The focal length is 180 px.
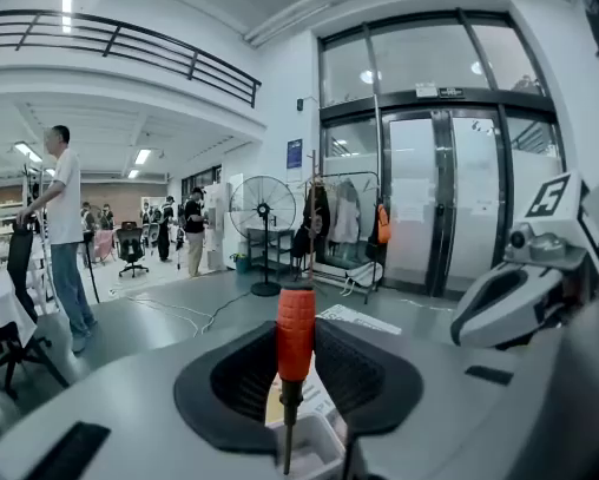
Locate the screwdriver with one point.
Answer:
[295, 337]

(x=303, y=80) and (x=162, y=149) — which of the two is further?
(x=162, y=149)

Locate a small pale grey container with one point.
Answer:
[315,447]

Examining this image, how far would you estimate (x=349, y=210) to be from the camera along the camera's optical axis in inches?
86.01

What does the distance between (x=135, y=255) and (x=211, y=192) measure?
2012 mm

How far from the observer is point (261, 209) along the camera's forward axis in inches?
80.42

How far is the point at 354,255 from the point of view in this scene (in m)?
2.684

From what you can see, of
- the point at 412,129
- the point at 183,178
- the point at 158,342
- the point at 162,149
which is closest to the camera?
the point at 158,342

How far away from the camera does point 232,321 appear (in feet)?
5.014

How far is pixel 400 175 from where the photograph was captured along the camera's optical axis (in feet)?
6.875

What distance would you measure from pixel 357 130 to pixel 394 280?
2.257 m

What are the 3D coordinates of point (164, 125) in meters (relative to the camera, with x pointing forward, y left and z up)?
(2.350, 2.400, 2.047)

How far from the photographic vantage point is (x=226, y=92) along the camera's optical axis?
7.813ft

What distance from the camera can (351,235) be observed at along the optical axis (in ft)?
7.462

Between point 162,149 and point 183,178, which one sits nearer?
point 162,149

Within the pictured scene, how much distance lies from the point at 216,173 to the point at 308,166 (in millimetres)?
3115

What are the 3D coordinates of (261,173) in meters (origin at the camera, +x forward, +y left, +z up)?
(3.048, 0.690, 1.198)

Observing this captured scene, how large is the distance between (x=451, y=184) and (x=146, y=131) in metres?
4.930

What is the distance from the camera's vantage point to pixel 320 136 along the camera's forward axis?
2646 mm
